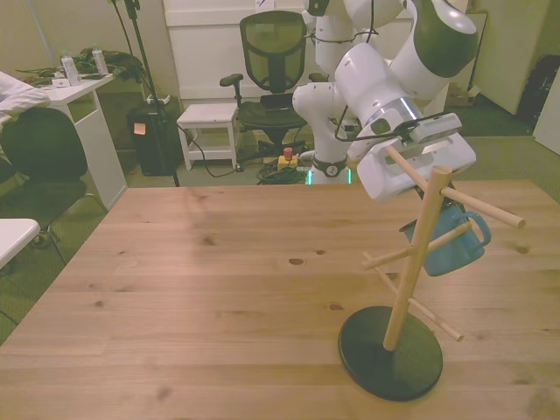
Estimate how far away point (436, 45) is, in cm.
49.6
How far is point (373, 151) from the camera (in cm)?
48.7
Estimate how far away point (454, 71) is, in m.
0.523
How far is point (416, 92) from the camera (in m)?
0.564
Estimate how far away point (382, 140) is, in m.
0.497
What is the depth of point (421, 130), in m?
0.526
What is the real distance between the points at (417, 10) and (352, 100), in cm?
16.6
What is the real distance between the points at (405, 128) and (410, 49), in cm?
12.9
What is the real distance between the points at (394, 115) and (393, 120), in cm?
0.7
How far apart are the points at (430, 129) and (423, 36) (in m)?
0.136
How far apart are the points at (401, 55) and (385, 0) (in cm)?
14.6
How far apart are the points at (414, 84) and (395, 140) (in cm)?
12.1
